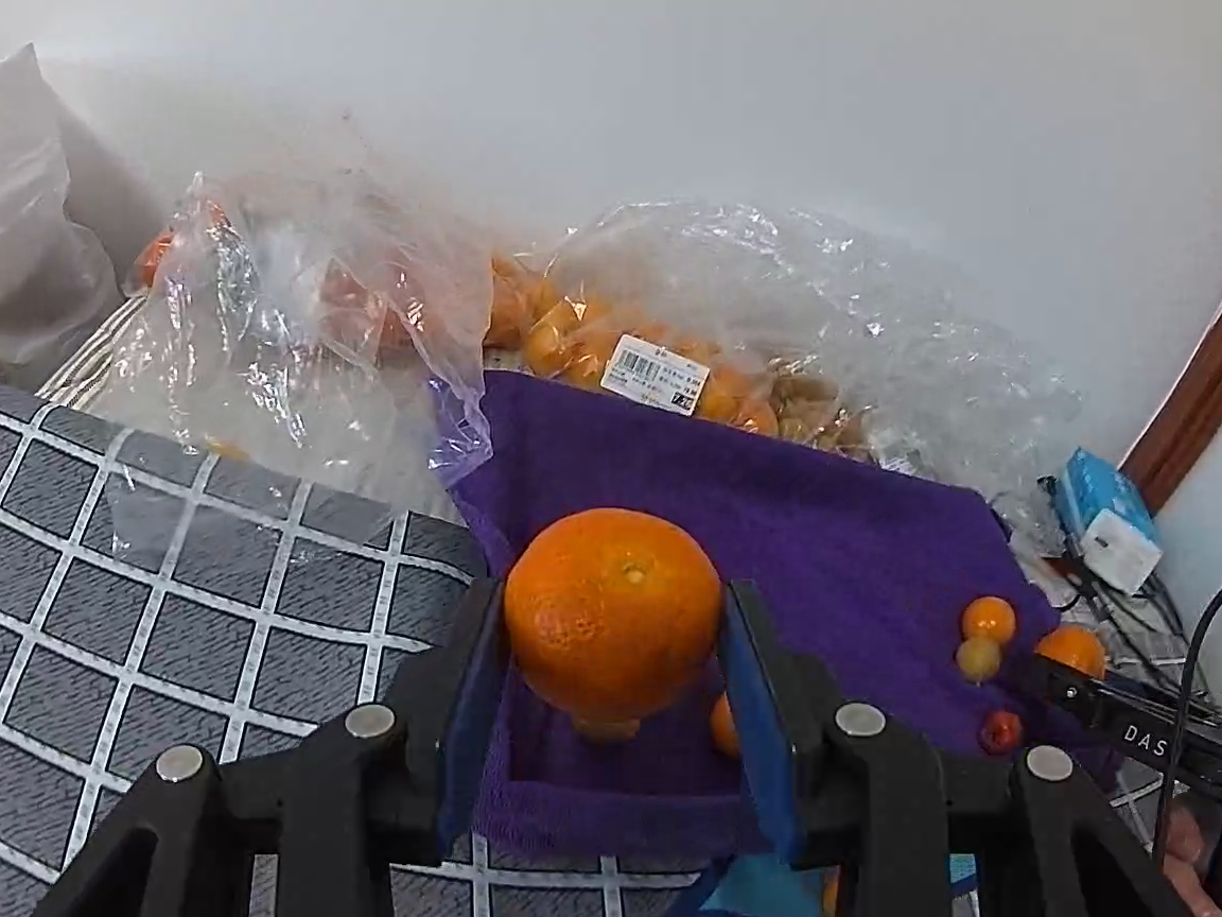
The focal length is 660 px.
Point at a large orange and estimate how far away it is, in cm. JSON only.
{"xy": [613, 602], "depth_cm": 10.2}
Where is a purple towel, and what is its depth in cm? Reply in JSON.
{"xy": [867, 564], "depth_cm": 34.9}
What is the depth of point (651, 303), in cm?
40.4
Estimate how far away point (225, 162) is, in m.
0.387
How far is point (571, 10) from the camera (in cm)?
35.8
